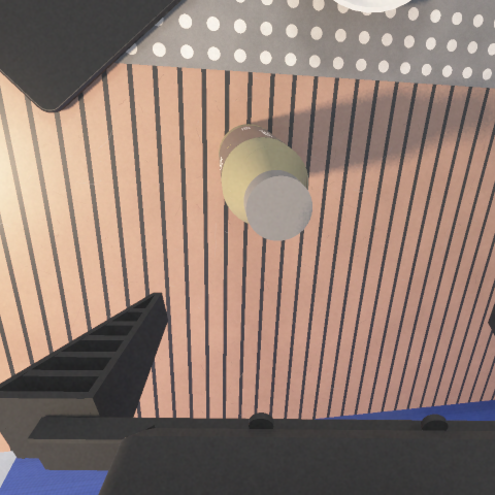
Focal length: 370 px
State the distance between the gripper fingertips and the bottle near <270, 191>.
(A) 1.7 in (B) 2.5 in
B
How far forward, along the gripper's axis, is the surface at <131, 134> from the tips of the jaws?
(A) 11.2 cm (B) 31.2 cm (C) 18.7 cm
C
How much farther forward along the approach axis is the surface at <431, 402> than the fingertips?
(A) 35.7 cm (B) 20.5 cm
B
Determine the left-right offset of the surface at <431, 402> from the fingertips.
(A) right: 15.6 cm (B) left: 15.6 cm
A
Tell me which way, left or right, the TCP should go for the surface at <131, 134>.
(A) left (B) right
A
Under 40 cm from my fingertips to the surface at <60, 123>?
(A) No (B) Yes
B
